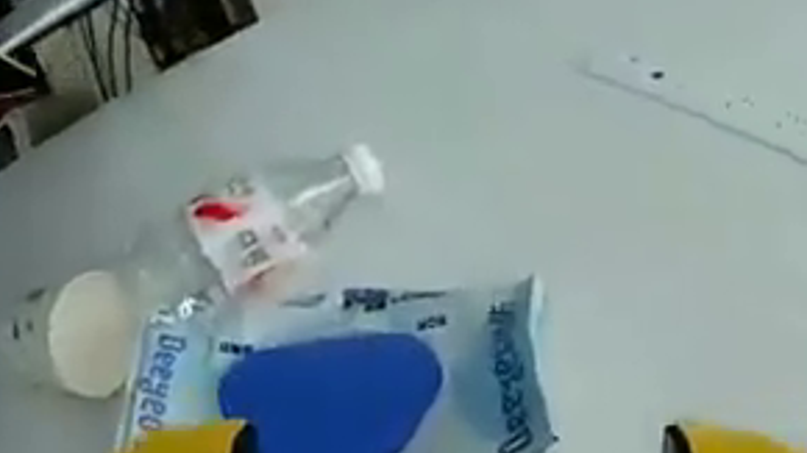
> Measuring each object's horizontal distance from the right edge of the image, which is farther, the blue packet at (388,396) or the cup?
The cup
> Which of the bottle at (237,234) or the blue packet at (388,396) would a wiper moving upward from the image's bottom border reach sooner?
The blue packet
> Starting at the cup in the picture, which direction, left or right, leads horizontally to the blue packet at (388,396)?
Right
